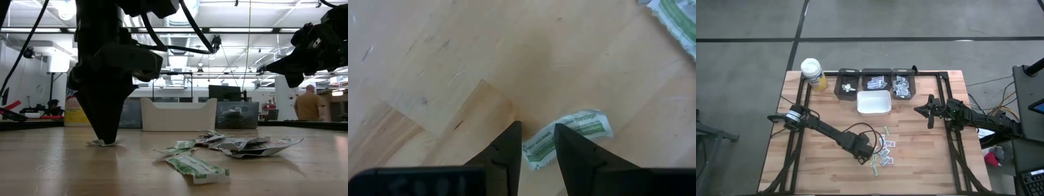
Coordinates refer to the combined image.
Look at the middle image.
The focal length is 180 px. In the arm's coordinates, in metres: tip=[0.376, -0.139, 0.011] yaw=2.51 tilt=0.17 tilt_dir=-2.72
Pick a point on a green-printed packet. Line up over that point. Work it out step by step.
Green-printed packet: pixel (582, 126)
Where the gripper would land: (538, 127)
Offset right in the picture ≈ 0.027 m
Offset up in the picture ≈ 0.001 m
Picture right, in the arm's axes = (cos(yaw), sin(yaw)) = (cos(2.51), sin(2.51)) = (-0.807, 0.590)
Picture up, in the arm's axes = (-sin(yaw), cos(yaw)) = (-0.590, -0.807)
Move = offset right × picture right + offset up × picture up = 0.027 × (-0.807, 0.590) + 0.001 × (-0.590, -0.807) = (-0.022, 0.015) m
New position = tip + move = (0.376, -0.139) + (-0.022, 0.015) = (0.354, -0.124) m
Length of the move = √((-0.022)² + 0.015²) = 0.027 m
Lined up before the move (within 0.02 m)? 0.027 ≥ 0.02, so no
